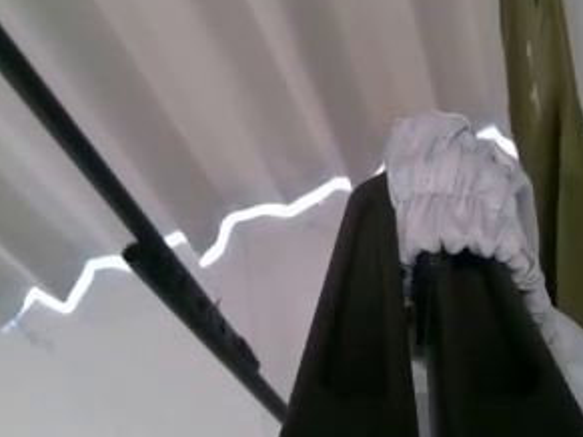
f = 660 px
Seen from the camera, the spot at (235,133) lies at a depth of 143.2 centimetres.
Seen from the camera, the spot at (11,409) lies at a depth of 152.5 centimetres.
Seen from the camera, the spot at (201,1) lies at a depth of 119.4 centimetres.
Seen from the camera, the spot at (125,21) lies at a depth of 120.5 centimetres.
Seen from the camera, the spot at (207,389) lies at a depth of 139.9 centimetres.
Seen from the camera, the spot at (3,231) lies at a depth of 149.6 centimetres.
